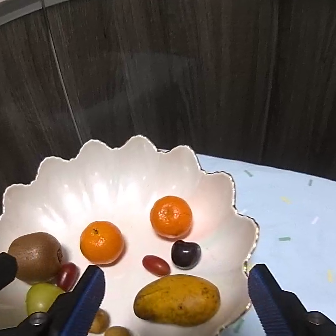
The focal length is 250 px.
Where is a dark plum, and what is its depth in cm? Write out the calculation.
Location: (185, 254)
Endpoints: (171, 253), (200, 257)
Apparent size = sqrt((200 - 171)^2 + (257 - 253)^2) = 29 px
Actual size: about 2.9 cm
Depth = focal length * actual size / apparent size = 250 * 2.9 / 29 = 25.0 cm
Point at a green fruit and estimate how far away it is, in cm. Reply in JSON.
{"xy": [41, 297], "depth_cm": 18.6}
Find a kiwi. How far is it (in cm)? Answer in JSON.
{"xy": [33, 255], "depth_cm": 21.4}
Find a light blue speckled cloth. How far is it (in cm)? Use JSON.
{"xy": [326, 246], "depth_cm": 25.7}
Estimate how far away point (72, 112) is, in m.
0.41
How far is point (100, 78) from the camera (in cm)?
38.5
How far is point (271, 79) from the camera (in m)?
0.51
